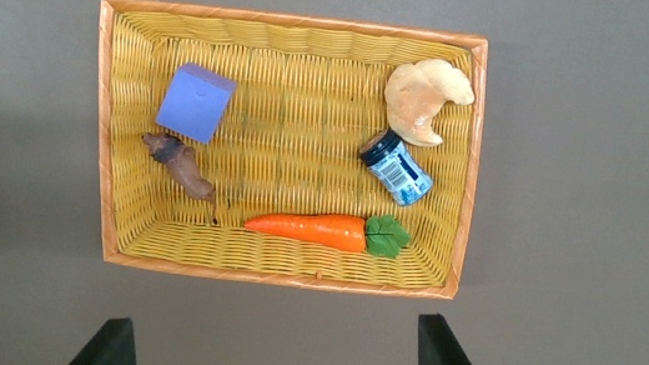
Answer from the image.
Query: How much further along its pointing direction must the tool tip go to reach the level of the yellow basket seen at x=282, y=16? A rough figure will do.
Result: Around 33 cm to go.
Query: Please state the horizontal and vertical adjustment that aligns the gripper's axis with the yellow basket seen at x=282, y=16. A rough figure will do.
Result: Move 1 cm left and 15 cm up.
